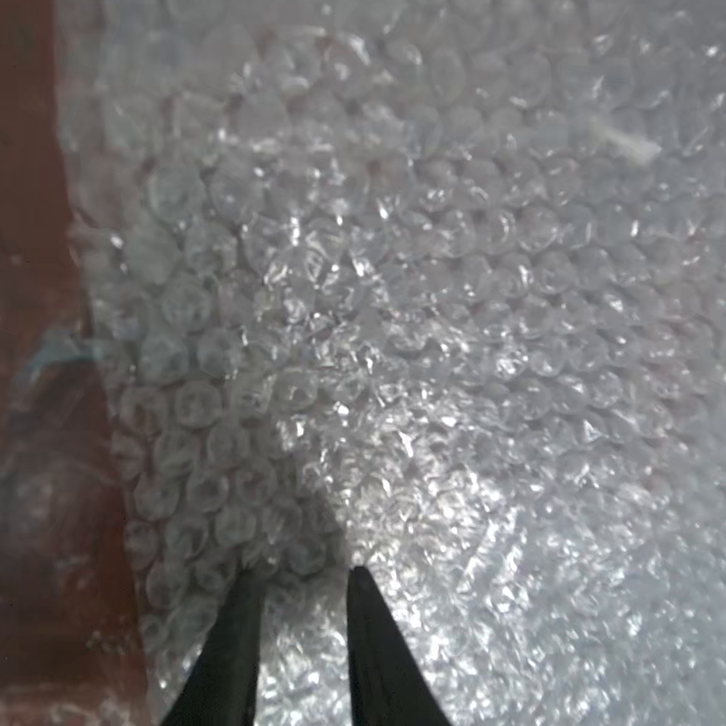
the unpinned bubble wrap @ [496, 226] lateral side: right
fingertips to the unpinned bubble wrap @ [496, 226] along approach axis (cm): 3.3
